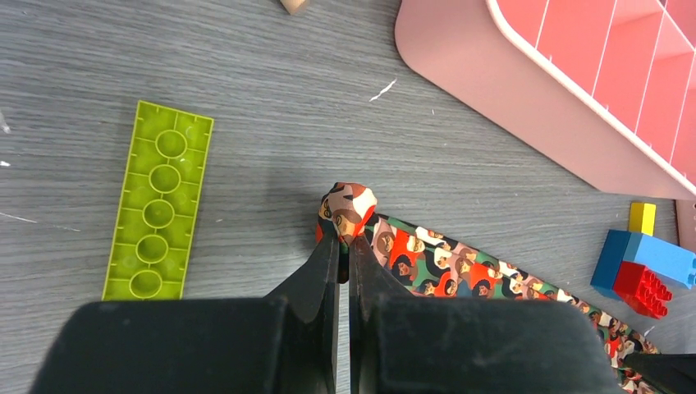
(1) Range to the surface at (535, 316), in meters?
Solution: 0.033 meters
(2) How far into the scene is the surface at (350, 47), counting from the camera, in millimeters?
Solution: 214 millimeters
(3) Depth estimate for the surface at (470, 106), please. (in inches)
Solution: 10.0 inches
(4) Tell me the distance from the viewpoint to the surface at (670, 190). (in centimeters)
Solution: 27.4 centimeters
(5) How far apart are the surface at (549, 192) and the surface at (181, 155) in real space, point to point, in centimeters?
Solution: 29.8 centimeters
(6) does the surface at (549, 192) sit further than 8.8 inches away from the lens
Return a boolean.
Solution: true
